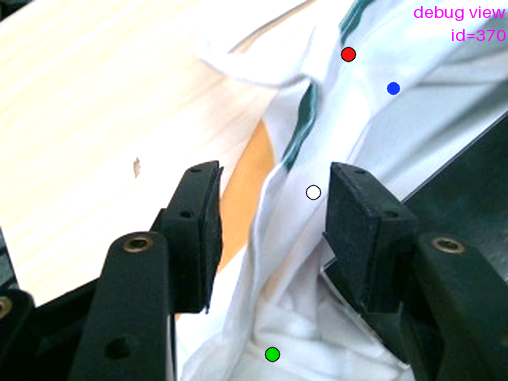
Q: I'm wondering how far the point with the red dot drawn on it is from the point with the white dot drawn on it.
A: 7 cm.
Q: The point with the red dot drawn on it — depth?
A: 18 cm.
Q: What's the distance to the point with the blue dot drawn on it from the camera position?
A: 18 cm.
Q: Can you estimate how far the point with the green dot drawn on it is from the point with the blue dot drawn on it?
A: 16 cm.
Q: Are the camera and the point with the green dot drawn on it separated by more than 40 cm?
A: No.
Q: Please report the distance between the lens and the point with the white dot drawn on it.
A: 18 cm.
